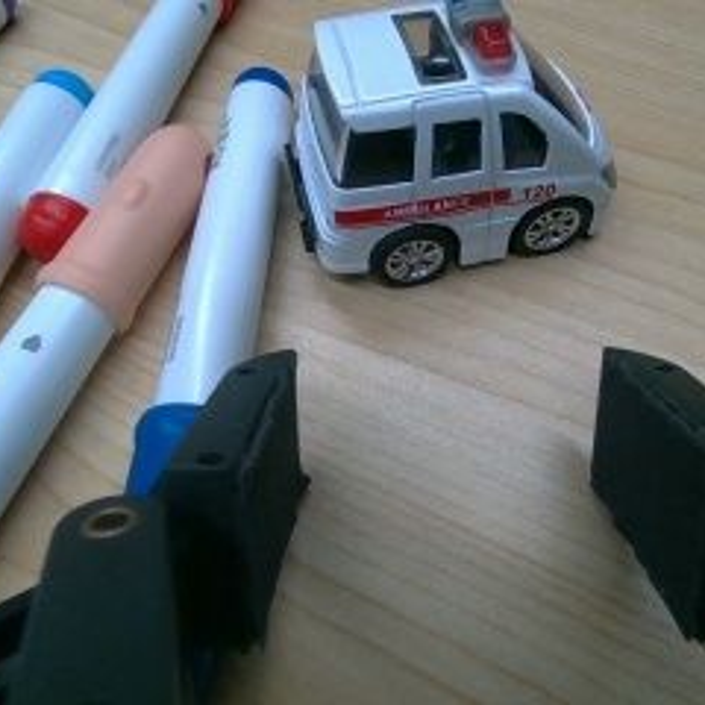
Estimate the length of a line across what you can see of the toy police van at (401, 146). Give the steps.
Actual size ≈ 5.9 cm
Edge pixels: (293, 166), (591, 112)
Apparent size = √((591 - 293)² + (166 - 112)²) = 303 px
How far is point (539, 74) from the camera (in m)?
0.12
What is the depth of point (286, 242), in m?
0.14
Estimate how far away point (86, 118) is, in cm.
13.9
